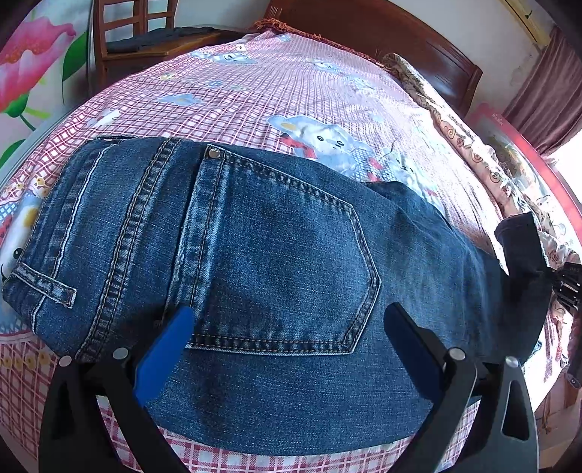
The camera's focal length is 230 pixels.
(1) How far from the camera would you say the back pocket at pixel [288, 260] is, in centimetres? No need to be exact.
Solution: 14 cm.
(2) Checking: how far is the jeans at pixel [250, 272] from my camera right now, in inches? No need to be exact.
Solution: Roughly 5 in.
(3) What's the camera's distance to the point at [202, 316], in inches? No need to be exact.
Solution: 4 in from the camera.
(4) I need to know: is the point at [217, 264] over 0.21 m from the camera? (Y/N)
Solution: N
